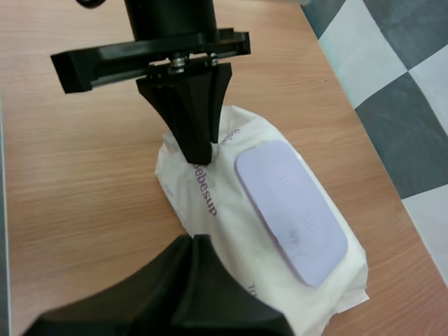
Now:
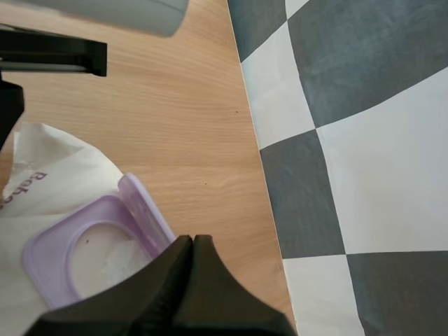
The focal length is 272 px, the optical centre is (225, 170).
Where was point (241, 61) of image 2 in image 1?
[318, 38]
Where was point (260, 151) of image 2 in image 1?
[355, 109]
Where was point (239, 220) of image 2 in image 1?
[352, 167]
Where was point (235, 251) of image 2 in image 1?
[356, 193]
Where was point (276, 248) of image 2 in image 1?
[393, 189]
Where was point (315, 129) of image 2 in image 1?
[407, 71]
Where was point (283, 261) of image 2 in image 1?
[402, 201]
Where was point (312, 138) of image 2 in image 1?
[406, 80]
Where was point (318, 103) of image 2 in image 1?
[405, 47]
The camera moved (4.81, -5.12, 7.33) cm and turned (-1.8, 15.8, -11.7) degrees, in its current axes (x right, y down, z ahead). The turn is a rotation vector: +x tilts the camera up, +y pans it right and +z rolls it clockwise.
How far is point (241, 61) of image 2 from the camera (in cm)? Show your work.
In image 1: (318, 38)
Lens distortion: small
Corrected for the turn = (318, 38) rotated by (1.8, -15.8, 11.7) degrees = (265, 50)
Parallax in x = 265 − 241 = 24 px
Pixels from centre = 265 − 225 = 40 px
Depth = (focal length × move right − pixels from centre × move ahead) / parallax = (272 × 4.81 − 40 × 7.33) / 24 = (1308.32 − 293.2) / 24 = 1015.12 / 24 = 42.3 cm
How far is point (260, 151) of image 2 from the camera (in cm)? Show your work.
In image 1: (355, 109)
Lens distortion: small
Corrected for the turn = (355, 109) rotated by (1.8, -15.8, 11.7) degrees = (282, 124)
Parallax in y = 124 − 151 = -27 px
Pixels from centre = 124 − 170 = -46 px
Depth = (focal length × move down − pixels from centre × move ahead) / parallax = (272 × (-5.12) − (-46) × 7.33) / (-27) = (-1392.64 − (-337.18)) / (-27) = -1055.46 / (-27) = 39.1 cm
